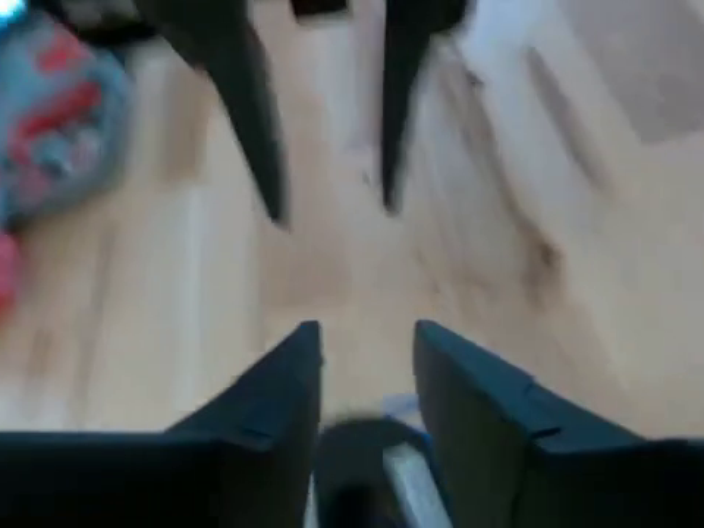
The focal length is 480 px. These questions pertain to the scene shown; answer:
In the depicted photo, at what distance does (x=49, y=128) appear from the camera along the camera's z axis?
353 millimetres

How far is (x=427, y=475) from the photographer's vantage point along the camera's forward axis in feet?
0.609

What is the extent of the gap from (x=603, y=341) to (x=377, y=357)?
8.4cm

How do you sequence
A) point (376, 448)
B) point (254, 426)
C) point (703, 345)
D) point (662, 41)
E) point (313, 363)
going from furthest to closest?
point (662, 41) > point (376, 448) > point (703, 345) > point (313, 363) > point (254, 426)

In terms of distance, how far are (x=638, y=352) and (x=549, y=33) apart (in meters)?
0.165

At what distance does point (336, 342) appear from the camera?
0.209m

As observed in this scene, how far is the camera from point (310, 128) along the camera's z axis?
27.3 cm

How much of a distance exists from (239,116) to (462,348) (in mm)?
115

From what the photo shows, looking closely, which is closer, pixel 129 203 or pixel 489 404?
pixel 489 404

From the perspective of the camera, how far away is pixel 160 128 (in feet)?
1.070

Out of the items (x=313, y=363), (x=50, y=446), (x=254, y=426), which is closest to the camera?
(x=50, y=446)

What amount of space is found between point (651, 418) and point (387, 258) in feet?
0.370

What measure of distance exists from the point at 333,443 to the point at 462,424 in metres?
0.135

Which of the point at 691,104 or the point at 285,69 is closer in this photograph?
the point at 691,104

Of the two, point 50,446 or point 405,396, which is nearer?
point 50,446

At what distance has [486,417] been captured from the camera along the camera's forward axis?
0.219 feet

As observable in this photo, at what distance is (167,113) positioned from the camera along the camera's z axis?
0.332m

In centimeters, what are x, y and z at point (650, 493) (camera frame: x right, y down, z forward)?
(2.3, 1.8, 3.8)

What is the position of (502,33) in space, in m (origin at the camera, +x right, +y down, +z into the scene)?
(0.079, -0.122, 0.258)

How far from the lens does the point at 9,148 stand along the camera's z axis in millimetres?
359

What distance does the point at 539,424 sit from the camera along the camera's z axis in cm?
6.3

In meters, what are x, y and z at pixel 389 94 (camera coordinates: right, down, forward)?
(0.012, -0.057, 0.160)

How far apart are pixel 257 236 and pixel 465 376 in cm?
18.9
